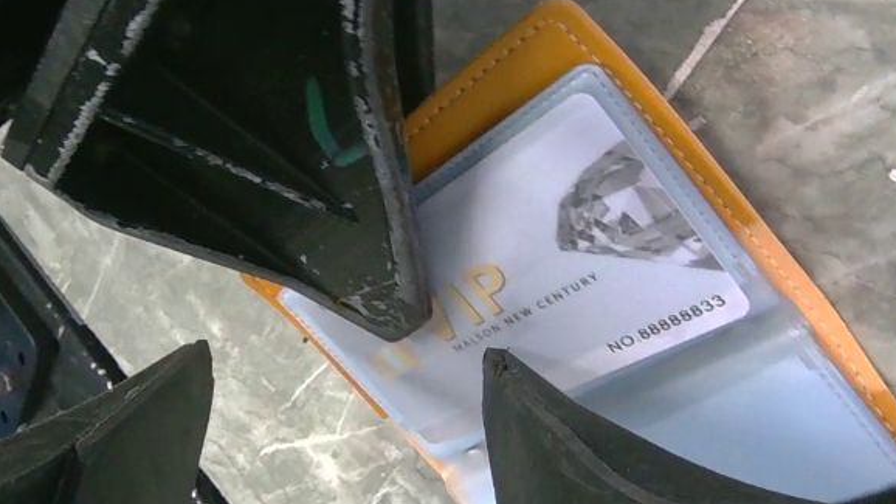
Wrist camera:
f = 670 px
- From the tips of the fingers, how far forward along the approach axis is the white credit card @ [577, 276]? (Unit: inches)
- 0.3 in ahead.
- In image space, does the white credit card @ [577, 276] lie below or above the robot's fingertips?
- The white credit card @ [577, 276] appears above the robot's fingertips in the 2D image.
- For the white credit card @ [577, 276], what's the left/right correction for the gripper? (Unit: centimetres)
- Roughly 4.8 cm right.
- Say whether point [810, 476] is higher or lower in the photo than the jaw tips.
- In the photo, point [810, 476] appears lower than the jaw tips.
